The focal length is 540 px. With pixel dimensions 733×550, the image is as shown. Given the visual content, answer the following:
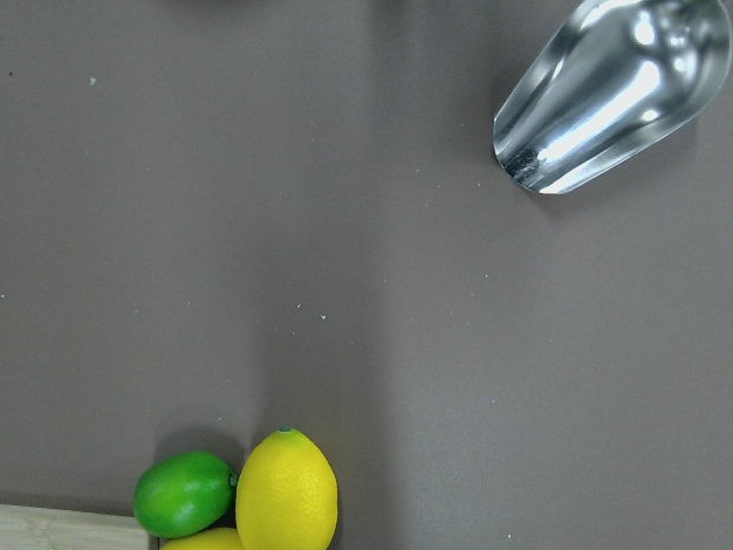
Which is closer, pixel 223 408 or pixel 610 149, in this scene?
pixel 610 149

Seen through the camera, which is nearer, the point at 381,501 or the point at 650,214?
the point at 650,214

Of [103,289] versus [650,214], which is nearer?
[650,214]

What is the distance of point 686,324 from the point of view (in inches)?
14.29

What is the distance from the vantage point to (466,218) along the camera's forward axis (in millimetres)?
378

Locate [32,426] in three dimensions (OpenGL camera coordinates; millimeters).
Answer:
(-258, -117, -418)

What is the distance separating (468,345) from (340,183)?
14.7 centimetres

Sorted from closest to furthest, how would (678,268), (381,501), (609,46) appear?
(609,46), (678,268), (381,501)

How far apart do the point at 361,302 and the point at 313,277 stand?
0.128 feet

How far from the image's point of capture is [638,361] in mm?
367

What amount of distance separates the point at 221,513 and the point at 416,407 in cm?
15.3

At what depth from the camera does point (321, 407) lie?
0.392 m

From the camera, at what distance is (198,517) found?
363 millimetres

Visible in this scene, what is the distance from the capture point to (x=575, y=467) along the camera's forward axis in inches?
14.69

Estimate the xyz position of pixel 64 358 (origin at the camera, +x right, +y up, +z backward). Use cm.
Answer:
(-23.0, -6.4, -41.4)

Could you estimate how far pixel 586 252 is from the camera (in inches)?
14.53

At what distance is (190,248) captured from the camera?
0.401 m

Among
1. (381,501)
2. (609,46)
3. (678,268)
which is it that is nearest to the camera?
(609,46)

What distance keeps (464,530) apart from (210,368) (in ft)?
0.710

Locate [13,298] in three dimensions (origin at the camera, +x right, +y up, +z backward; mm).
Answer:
(-272, -18, -418)

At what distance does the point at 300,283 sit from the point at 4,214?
9.40 inches

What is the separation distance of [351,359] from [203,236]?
142 mm

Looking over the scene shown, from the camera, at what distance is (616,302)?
1.207ft
